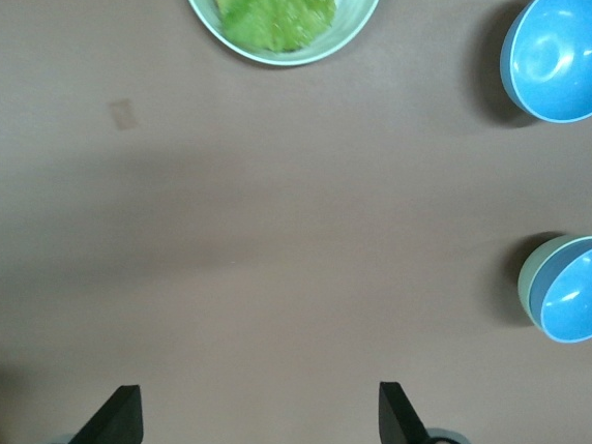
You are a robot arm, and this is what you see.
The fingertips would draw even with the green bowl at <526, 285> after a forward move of 0.318 m.
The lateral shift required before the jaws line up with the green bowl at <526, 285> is 0.299 m to the right.
